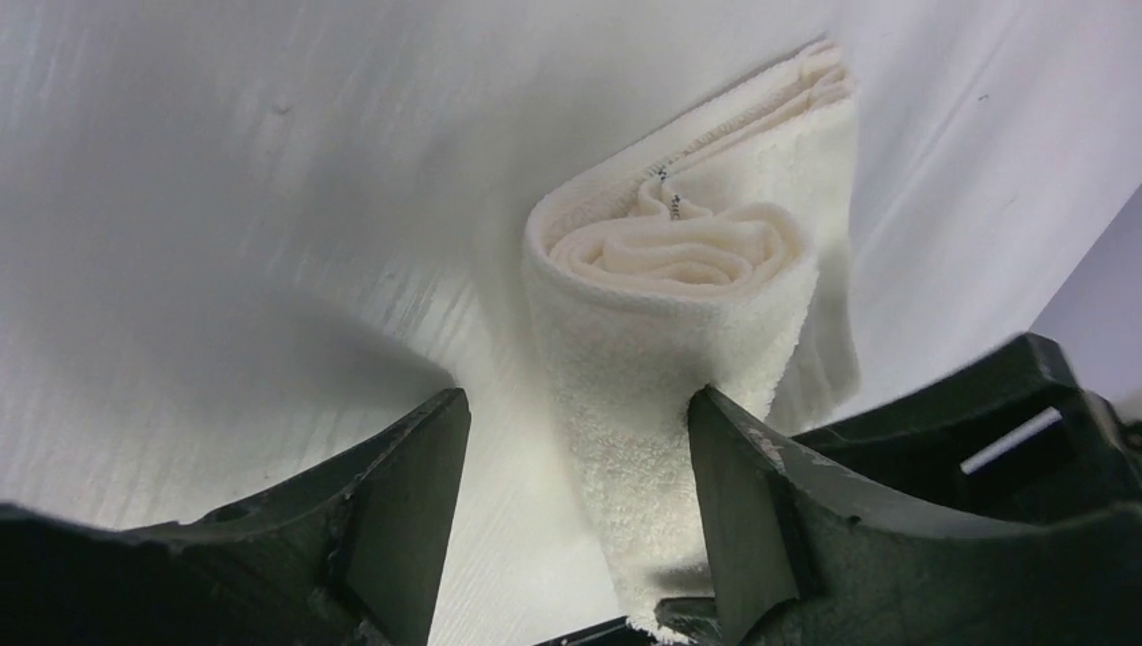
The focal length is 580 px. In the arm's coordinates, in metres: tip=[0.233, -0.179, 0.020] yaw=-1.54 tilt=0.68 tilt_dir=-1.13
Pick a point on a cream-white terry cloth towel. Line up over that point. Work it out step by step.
Cream-white terry cloth towel: at (683, 241)
Where the gripper would land: (572, 397)
Error right in the image ≈ 0.033 m
Error up in the image ≈ 0.035 m
Image right, in the arm's axes = (cos(yaw), sin(yaw)) = (cos(-1.54), sin(-1.54)) = (0.031, -1.000)
Image up, in the arm's axes = (-sin(yaw), cos(yaw)) = (1.000, 0.031)
Move = error right × image right + error up × image up = 0.033 × (0.031, -1.000) + 0.035 × (1.000, 0.031) = (0.036, -0.032) m
Target = tip + move = (0.233, -0.179) + (0.036, -0.032) = (0.269, -0.211) m
Distance to move = √(0.036² + (-0.032)²) = 0.048 m
Lined up before the move (within 0.02 m)? 0.048 ≥ 0.02, so no
